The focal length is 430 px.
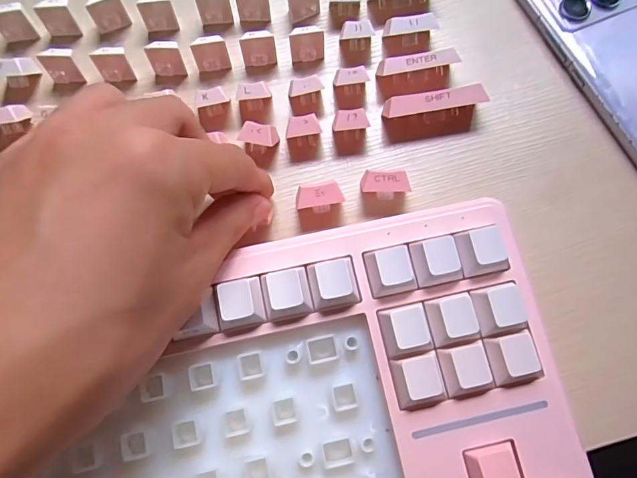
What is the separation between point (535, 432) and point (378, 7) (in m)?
0.223

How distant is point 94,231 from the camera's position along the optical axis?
11.1 cm

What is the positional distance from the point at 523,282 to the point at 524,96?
11.1 centimetres

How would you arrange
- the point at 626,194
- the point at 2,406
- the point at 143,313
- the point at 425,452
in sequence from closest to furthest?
the point at 2,406 < the point at 143,313 < the point at 425,452 < the point at 626,194

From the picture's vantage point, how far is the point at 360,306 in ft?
0.564

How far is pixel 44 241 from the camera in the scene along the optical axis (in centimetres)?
10.8

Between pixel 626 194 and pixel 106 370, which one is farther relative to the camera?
pixel 626 194

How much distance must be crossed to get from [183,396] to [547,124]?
21.6 centimetres

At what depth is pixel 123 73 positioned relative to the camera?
22.9 centimetres

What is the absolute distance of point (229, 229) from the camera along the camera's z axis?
0.167 meters

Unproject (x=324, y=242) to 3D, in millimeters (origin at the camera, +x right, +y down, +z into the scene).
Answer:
(3, 1, 180)

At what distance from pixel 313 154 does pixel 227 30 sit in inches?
3.69

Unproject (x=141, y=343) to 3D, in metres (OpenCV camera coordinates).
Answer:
(-0.049, 0.029, 0.120)

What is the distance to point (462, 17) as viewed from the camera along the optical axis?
24.6 centimetres

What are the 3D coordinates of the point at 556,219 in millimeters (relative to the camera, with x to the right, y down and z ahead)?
(116, -10, 211)

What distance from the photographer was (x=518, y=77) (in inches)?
9.14

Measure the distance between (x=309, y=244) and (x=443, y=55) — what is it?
0.408ft

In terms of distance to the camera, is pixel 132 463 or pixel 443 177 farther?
pixel 443 177

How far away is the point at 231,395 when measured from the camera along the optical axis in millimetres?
171

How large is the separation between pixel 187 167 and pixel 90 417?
7.4cm

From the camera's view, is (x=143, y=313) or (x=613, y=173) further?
(x=613, y=173)

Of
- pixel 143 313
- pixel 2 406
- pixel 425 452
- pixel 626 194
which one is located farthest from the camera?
pixel 626 194

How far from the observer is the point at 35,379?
3.99 inches
